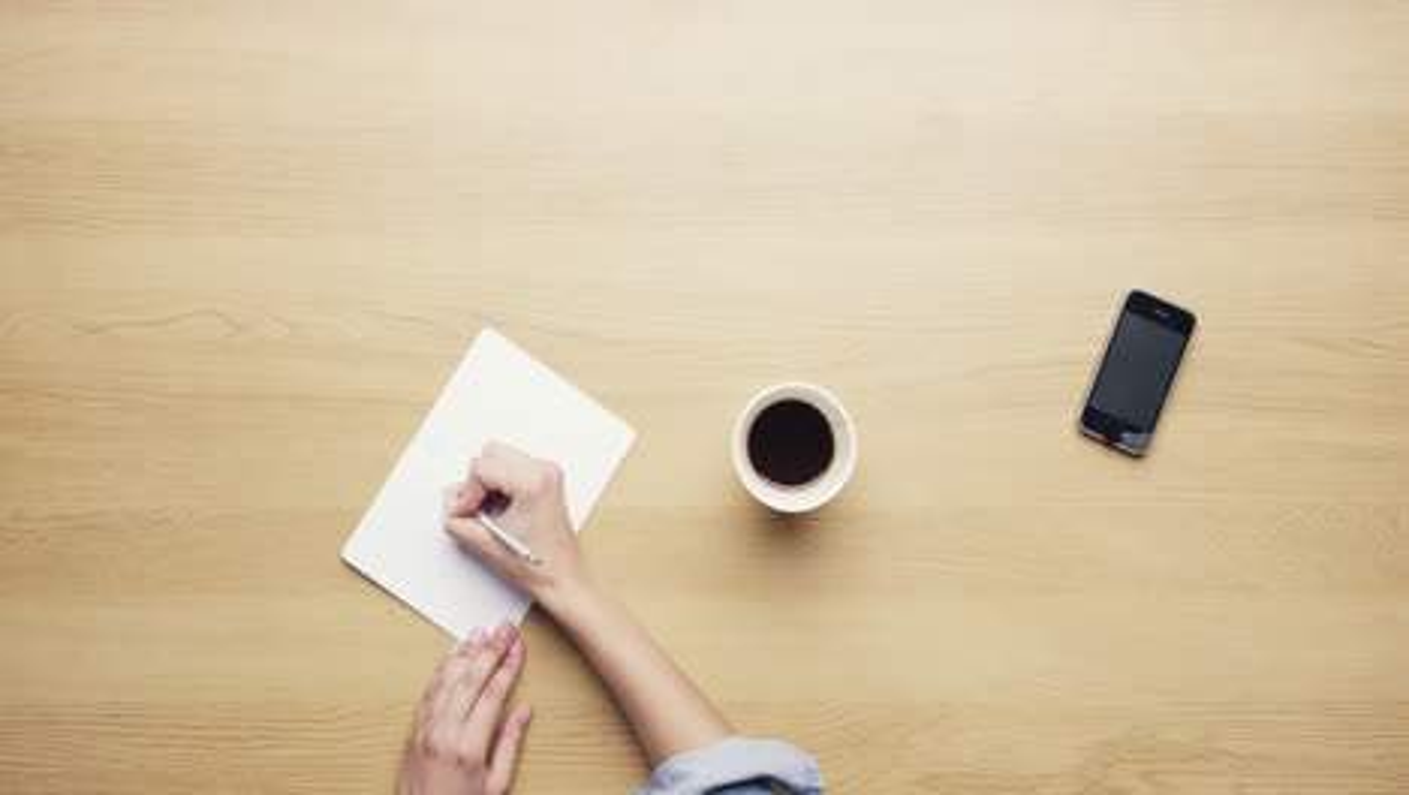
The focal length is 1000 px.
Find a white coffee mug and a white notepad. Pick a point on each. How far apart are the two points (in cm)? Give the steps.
White coffee mug: pixel (838, 450), depth ~ 66.6 cm
White notepad: pixel (444, 462), depth ~ 71.2 cm
Gap across the image ~ 27.6 cm
Depth gap = 71.2 - 66.6 = 4.6 cm
Distance = sqrt(gap across the image**2 + depth gap**2) = sqrt(27.6**2 + 4.6**2) = 28.0 cm
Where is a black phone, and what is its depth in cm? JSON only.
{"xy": [1136, 371], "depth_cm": 72.1}
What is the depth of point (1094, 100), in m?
0.733
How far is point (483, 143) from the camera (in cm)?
72.2
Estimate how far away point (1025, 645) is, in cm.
71.4
